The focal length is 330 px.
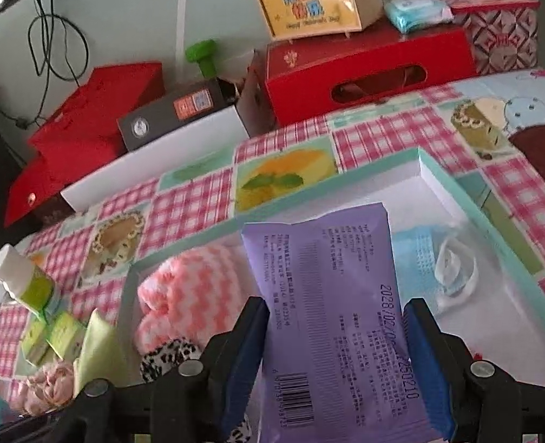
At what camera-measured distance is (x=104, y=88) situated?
613 mm

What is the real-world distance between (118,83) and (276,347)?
2.280 feet

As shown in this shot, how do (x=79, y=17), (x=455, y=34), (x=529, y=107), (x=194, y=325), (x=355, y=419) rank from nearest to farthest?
(x=355, y=419), (x=194, y=325), (x=529, y=107), (x=455, y=34), (x=79, y=17)

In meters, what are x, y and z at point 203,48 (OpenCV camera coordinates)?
(-0.158, -0.359, 0.625)

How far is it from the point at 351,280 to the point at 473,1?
1.905 feet

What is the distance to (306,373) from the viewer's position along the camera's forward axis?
0.100 metres

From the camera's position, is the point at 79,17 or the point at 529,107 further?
the point at 79,17

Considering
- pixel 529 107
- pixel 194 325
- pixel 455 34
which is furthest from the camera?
pixel 455 34

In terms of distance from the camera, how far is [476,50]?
1.475 feet

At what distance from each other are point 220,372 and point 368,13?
22.47 inches

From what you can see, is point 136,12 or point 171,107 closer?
point 171,107

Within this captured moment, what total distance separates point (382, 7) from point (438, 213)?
468mm

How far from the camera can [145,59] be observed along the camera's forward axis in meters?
0.686

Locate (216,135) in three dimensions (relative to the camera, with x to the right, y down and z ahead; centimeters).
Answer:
(-8.6, -12.7, 48.0)

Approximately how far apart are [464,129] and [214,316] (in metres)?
0.292

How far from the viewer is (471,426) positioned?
5.4 cm

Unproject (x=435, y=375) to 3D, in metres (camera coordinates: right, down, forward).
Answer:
(0.041, 0.041, 0.073)

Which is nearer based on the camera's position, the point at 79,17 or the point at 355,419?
the point at 355,419

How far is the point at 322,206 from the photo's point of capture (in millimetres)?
283

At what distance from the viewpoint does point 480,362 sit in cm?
6.9

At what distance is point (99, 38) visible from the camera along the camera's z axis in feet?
2.097

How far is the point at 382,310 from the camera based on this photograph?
0.109 meters
